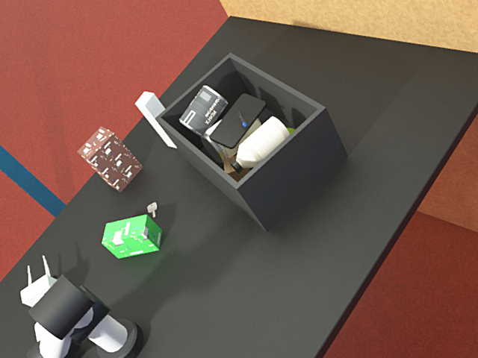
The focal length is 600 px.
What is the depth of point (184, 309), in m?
1.324
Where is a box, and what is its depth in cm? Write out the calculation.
Position in the image: (110, 159)
Endpoints: (90, 137), (131, 179)
Apparent span = sqrt((131 - 90)^2 + (179 - 137)^2) = 59 px
Physical span ≈ 16.0 cm
Depth = focal length * physical span / apparent span = 600 * 16.0 / 59 = 162.7 cm
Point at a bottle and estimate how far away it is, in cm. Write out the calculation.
Position in the image: (260, 145)
Endpoints: (233, 168), (282, 124)
Apparent span = sqrt((282 - 233)^2 + (168 - 124)^2) = 66 px
Physical span ≈ 14.8 cm
Depth = focal length * physical span / apparent span = 600 * 14.8 / 66 = 134.5 cm
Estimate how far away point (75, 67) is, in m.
4.053
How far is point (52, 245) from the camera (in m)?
1.642
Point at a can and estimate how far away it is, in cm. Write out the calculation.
Position in the image: (203, 111)
Endpoints: (190, 129), (216, 93)
Apparent span = sqrt((216 - 190)^2 + (129 - 93)^2) = 44 px
Physical span ≈ 10.9 cm
Depth = focal length * physical span / apparent span = 600 * 10.9 / 44 = 148.6 cm
